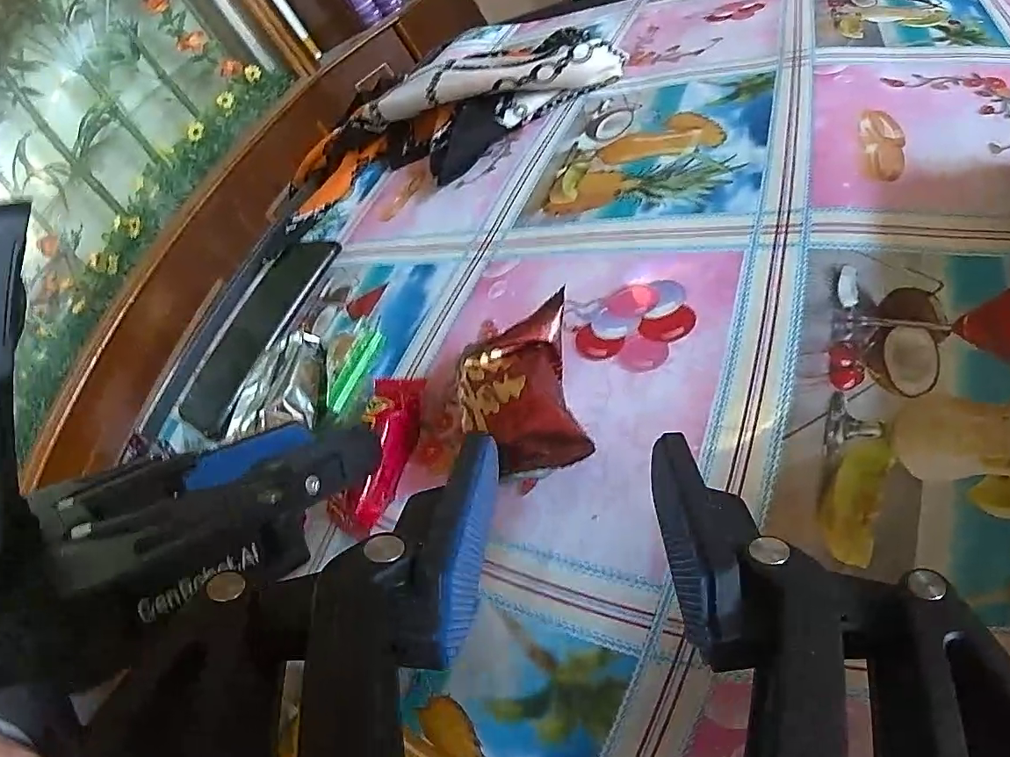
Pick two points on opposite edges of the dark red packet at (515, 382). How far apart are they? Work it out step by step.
True span ≈ 5.0 cm
Opposite edges: (505, 329), (535, 477)
Span in the image = √((535 - 505)² + (477 - 329)²) = 151 px
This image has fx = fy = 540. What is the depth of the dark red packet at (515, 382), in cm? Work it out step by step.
Depth = focal length · true span / span in the image = 540 · 5.0 / 151 = 17.9 cm
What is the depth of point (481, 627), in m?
0.147
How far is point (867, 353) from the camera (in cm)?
15.1
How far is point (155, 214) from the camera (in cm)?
87.8
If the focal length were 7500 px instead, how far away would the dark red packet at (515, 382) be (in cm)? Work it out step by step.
Depth = focal length · true span / span in the image = 7500 · 5.0 / 151 = 248.3 cm
